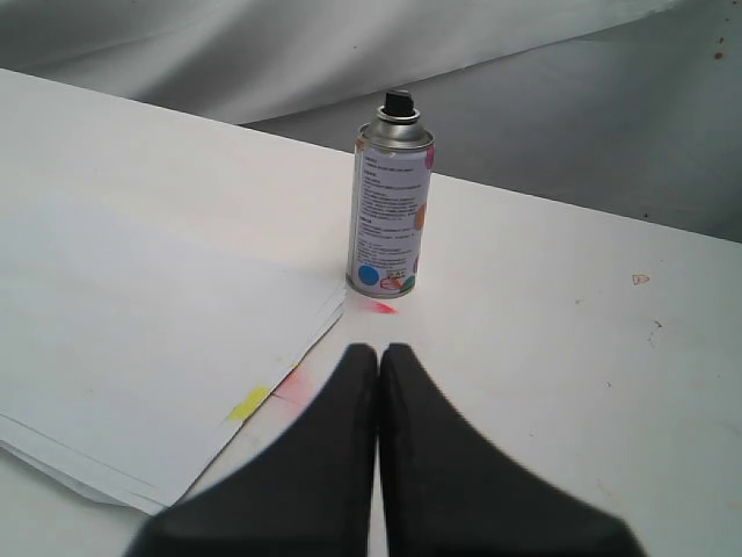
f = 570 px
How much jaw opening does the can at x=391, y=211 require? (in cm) 5.7
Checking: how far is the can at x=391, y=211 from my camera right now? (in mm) 427
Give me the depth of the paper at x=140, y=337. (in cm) 40.1
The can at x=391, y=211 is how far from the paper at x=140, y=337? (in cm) 19.9
